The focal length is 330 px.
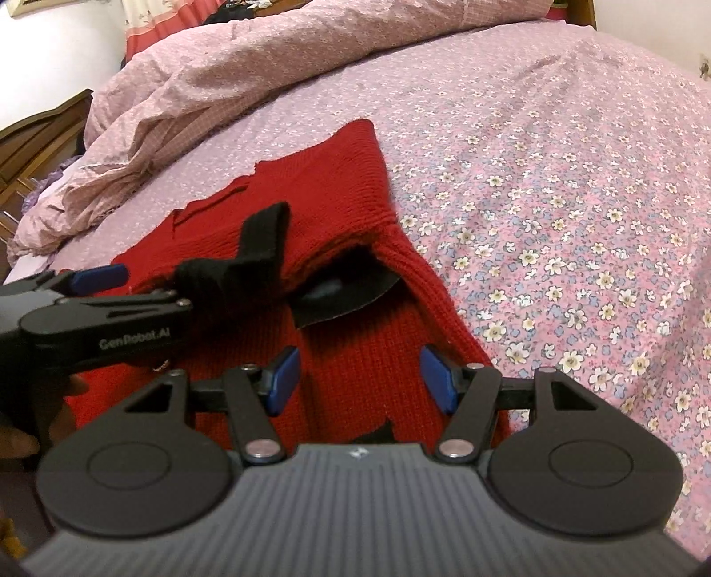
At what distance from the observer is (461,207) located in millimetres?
213

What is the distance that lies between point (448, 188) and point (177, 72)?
659 mm

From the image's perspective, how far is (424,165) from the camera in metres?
0.26

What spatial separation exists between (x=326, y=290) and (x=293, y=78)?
1.845 ft

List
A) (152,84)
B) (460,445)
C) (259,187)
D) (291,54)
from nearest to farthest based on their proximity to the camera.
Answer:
1. (460,445)
2. (259,187)
3. (291,54)
4. (152,84)

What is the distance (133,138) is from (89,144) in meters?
0.82

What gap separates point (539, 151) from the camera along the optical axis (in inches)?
8.76

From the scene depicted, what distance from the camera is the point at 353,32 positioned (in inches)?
20.02

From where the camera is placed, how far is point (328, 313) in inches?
7.05

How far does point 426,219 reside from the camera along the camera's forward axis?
0.729 ft

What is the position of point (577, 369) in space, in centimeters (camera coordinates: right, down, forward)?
(10.2, 4.5, 12.7)

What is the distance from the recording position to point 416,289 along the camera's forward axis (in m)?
0.16

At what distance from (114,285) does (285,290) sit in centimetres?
14.5

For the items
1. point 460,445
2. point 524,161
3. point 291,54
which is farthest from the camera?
point 291,54

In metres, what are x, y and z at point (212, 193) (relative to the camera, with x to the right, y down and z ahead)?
(-0.197, -0.108, 0.400)

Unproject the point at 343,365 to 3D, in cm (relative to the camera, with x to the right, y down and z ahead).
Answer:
(-0.9, 4.7, 16.5)

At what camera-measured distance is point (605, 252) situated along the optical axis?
0.500 ft

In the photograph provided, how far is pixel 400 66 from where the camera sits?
0.47 metres

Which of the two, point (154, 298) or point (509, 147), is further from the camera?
point (509, 147)

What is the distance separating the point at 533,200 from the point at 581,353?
4.28 inches

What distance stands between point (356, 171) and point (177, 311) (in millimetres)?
161

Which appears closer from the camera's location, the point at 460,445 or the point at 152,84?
the point at 460,445
